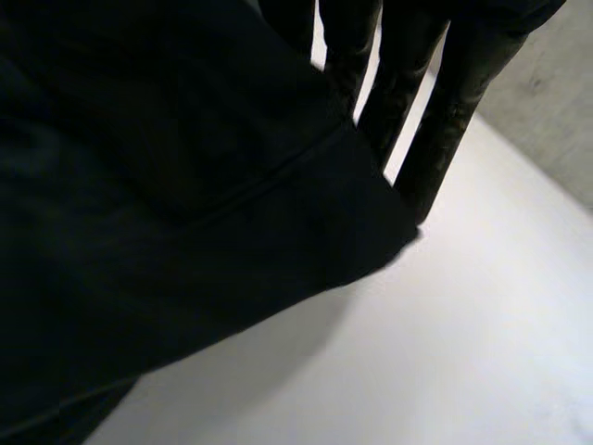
The distance from the camera to point (279, 396) comes out to 13.7 cm.
The distance from the camera to point (251, 354) comes out to 14.2 cm.
The distance from the camera to point (490, 418) comes out to 17.4 cm.
The distance from the camera to point (140, 382) comes out to 11.9 cm.
The distance from the camera to point (395, 266) comes out to 21.6 cm.
The distance from the camera to point (548, 318) comes out to 25.5 cm.
